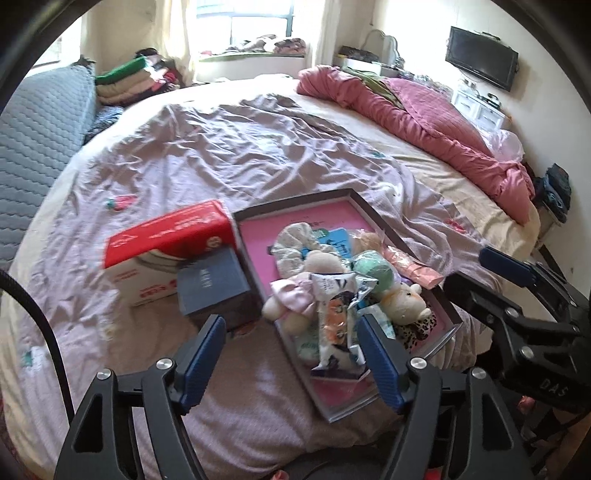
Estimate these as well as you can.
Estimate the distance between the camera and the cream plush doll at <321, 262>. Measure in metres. 0.253
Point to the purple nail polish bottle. not in view
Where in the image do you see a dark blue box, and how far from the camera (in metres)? <212, 284>, 0.226 meters
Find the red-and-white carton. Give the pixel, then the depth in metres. <166, 236>, 0.236 meters
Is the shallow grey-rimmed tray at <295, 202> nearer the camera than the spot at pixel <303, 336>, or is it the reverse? spot at pixel <303, 336>
